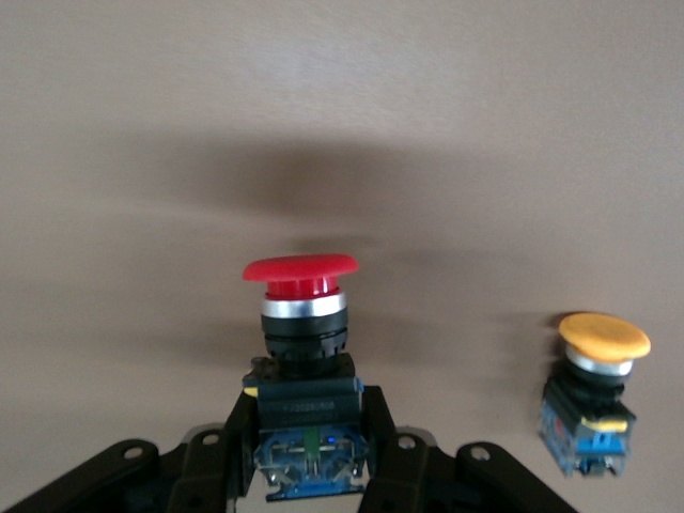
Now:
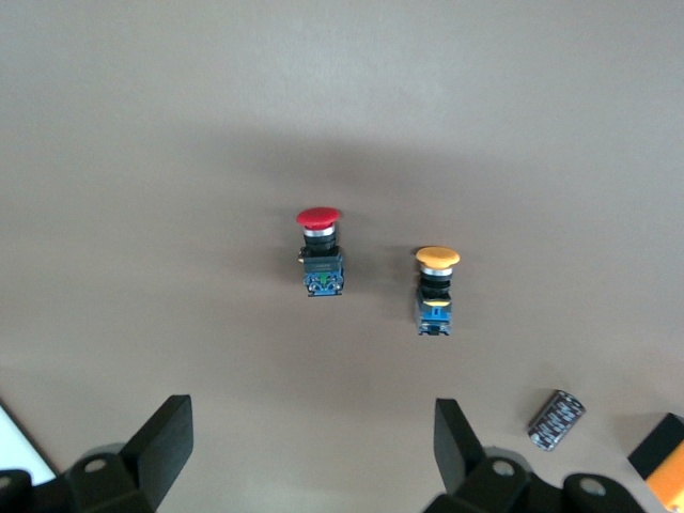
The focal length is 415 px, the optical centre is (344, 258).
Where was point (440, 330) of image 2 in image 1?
[606, 467]
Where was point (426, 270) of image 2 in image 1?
[582, 362]
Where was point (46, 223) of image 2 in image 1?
out of view
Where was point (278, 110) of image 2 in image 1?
[303, 56]
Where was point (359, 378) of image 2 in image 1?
out of view
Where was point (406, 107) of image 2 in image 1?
[559, 48]
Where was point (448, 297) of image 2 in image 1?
[626, 412]
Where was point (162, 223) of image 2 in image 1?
[78, 283]
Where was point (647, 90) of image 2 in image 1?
out of view
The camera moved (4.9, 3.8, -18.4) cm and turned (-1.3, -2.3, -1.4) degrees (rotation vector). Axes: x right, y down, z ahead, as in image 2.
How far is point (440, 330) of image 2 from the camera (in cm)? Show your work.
Same point in image 1: (606, 467)
Lens distortion: small
With the camera's turn undone = (606, 467) rotated by (1.3, 2.3, 1.4) degrees = (622, 467)
Disparity in x = 622 − 440 = 182 px
Pixels from centre = 622 − 344 = 278 px
Depth = (focal length × move right − pixels from centre × move ahead) ÷ disparity = (415 × 4.9 − 278 × (-18.4)) ÷ 182 = (2033.5 − (-5115.2)) ÷ 182 = 7148.7 ÷ 182 = 39.3 cm
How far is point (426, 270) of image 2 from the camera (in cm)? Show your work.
Same point in image 1: (582, 362)
Lens distortion: small
With the camera's turn undone = (582, 362) rotated by (1.3, 2.3, 1.4) degrees = (601, 361)
Disparity in x = 601 − 426 = 175 px
Pixels from centre = 601 − 344 = 257 px
Depth = (focal length × move right − pixels from centre × move ahead) ÷ disparity = (415 × 4.9 − 257 × (-18.4)) ÷ 175 = (2033.5 − (-4728.8)) ÷ 175 = 6762.3 ÷ 175 = 38.6 cm
